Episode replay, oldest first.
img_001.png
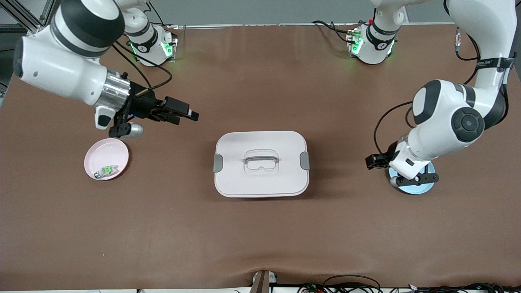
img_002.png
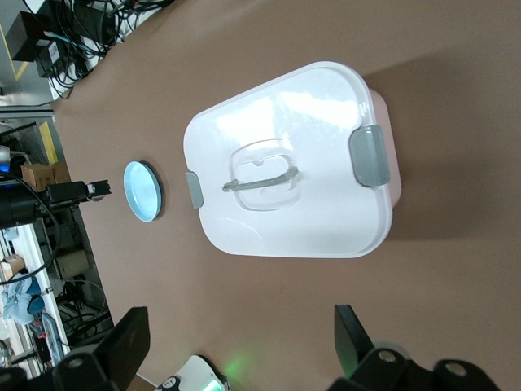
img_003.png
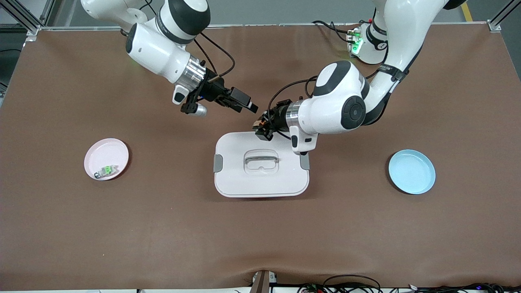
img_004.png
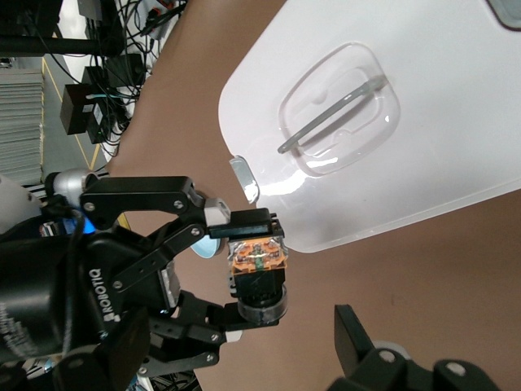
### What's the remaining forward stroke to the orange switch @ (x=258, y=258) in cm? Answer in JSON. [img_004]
{"answer_cm": 4.0}

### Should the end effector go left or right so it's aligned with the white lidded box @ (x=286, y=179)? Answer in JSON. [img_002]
{"answer": "right"}

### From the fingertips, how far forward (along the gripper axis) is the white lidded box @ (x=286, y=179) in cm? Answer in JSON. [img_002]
{"answer_cm": 25.6}

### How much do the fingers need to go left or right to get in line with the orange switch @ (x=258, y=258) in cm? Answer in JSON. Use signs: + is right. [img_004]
{"right_cm": 0.9}

